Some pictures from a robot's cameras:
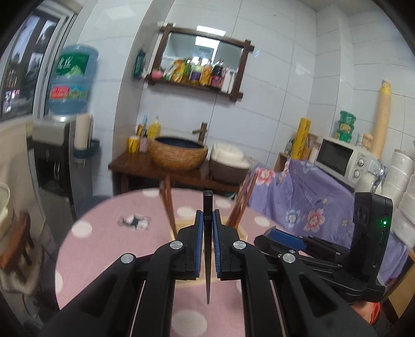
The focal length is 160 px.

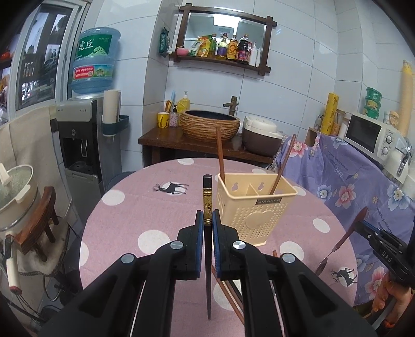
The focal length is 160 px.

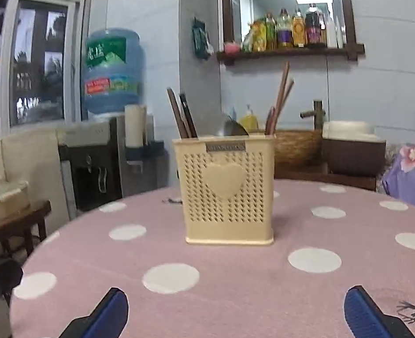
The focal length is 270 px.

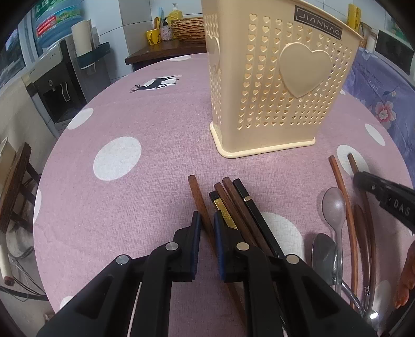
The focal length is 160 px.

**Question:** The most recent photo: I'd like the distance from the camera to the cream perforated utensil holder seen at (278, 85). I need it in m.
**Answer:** 0.103 meters

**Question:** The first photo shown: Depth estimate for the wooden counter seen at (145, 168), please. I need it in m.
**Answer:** 0.853 meters

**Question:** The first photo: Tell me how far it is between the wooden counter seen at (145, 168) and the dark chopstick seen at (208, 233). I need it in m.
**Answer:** 0.821 meters

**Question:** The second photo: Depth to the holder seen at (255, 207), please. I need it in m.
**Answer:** 0.247 meters

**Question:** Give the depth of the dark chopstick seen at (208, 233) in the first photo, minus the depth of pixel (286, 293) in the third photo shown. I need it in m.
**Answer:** -0.138 meters

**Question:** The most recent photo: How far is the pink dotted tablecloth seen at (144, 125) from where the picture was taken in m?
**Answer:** 0.206 meters

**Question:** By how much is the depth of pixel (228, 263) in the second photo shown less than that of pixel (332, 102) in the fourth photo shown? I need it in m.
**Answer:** 0.056 meters

